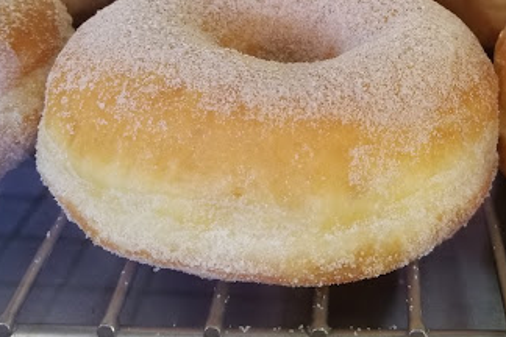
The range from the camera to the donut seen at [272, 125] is 0.287 meters.
